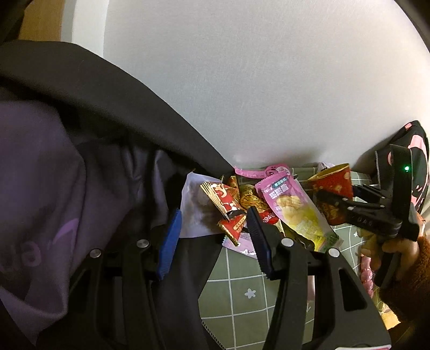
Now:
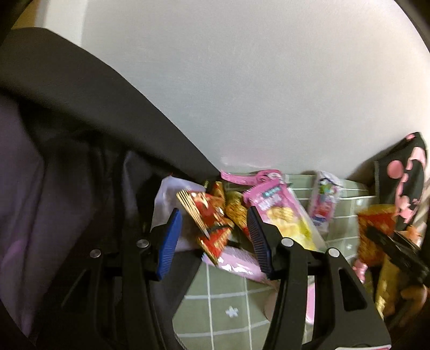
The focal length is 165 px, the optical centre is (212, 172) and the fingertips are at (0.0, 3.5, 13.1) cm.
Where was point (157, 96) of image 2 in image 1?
[176, 104]
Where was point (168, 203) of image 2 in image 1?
[191, 195]
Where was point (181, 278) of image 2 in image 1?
[205, 261]
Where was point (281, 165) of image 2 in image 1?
[288, 159]
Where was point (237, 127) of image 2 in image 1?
[248, 127]
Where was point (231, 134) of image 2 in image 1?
[243, 134]
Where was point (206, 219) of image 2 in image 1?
[225, 205]
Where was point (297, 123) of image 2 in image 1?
[301, 120]
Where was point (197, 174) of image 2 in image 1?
[215, 170]
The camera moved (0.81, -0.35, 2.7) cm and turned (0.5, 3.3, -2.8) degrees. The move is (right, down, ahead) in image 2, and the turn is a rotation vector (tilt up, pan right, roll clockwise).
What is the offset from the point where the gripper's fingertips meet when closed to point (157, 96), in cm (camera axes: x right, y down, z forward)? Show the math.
Match in image 1: (176, 104)
Lens distortion: too large to triangulate
Estimated depth ≈ 13.9 cm
Right of the camera ≈ -5.3 cm
Down from the camera ≈ -7.2 cm
From the fingertips = (right, down, depth) − fingertips = (-5.3, -7.2, 13.9) − (0.0, 3.5, 13.1) = (-5.3, -10.7, 0.8) cm
Between the fingers? no
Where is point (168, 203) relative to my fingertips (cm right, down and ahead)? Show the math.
Match in image 1: (191, 195)
Lens distortion: too large to triangulate
Estimated depth ≈ 14.0 cm
Right of the camera ≈ -3.9 cm
Down from the camera ≈ 2.7 cm
From the fingertips = (right, down, depth) − fingertips = (-3.9, 2.7, 14.0) − (0.0, 3.5, 13.1) = (-3.9, -0.8, 0.9) cm
Between the fingers? maybe
